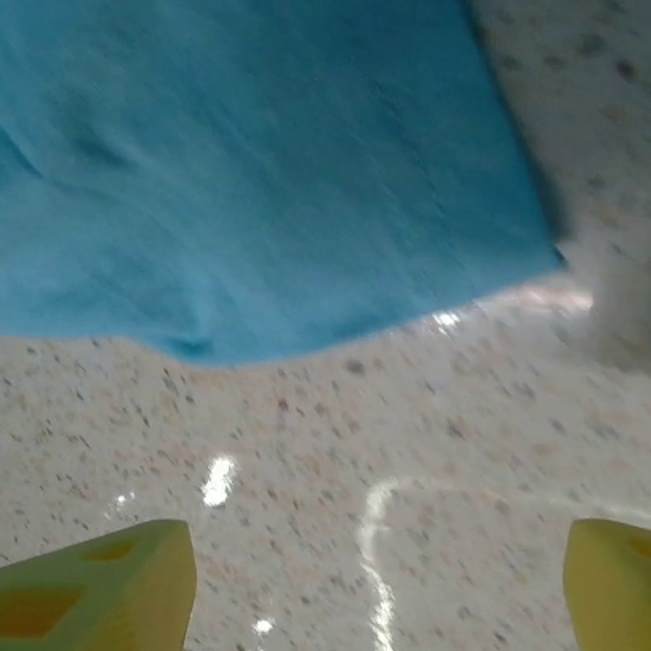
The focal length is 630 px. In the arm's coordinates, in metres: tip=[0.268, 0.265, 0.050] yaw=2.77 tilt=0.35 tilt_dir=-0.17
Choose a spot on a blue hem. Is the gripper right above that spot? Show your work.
Blue hem: at (176, 135)
Going straight down, the gripper lands at: (442, 394)
Gap right in the picture ≈ -0.048 m
Gap up in the picture ≈ 0.050 m
Picture right, in the arm's axes = (cos(yaw), sin(yaw)) = (cos(2.77), sin(2.77)) = (-0.932, 0.363)
Picture up, in the arm's axes = (-sin(yaw), cos(yaw)) = (-0.363, -0.932)
Move = gap right × picture right + gap up × picture up = -0.048 × (-0.932, 0.363) + 0.050 × (-0.363, -0.932) = (0.027, -0.064) m
New position = tip + move = (0.268, 0.265) + (0.027, -0.064) = (0.295, 0.201) m
Length of the move = √(0.027² + (-0.064)²) = 0.069 m
Lined up (within 0.02 m)? 0.069 ≥ 0.02, so no
